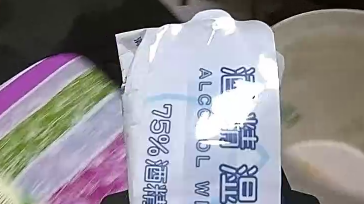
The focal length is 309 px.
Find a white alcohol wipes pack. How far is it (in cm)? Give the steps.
Position in the image: (206, 148)
Endpoints: (127, 164), (280, 157)
Span in the image = √((280 - 127)² + (164 - 157)²) = 153 px
True span ≈ 4.3 cm
Depth = focal length · true span / span in the image = 309 · 4.3 / 153 = 8.7 cm
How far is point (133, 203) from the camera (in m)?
0.077
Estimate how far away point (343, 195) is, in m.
0.167
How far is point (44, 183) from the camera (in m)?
0.244
